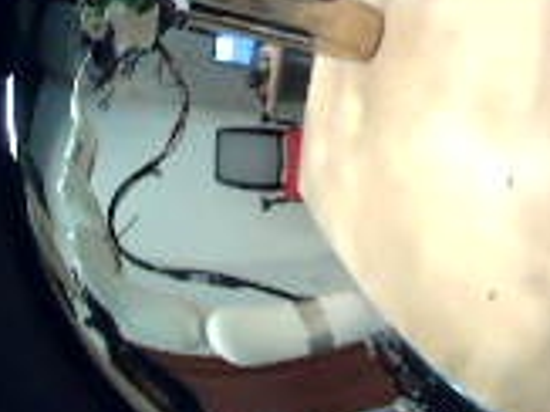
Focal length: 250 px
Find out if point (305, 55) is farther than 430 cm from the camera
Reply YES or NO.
NO

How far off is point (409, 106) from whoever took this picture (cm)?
It's about 25.7 cm away.

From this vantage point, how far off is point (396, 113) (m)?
About 0.287 m.

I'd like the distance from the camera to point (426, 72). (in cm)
Somewhere near 21.9 cm.

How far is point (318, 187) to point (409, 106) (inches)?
Somewhere around 14.9 in.

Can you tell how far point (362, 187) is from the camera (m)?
Around 0.401 m.

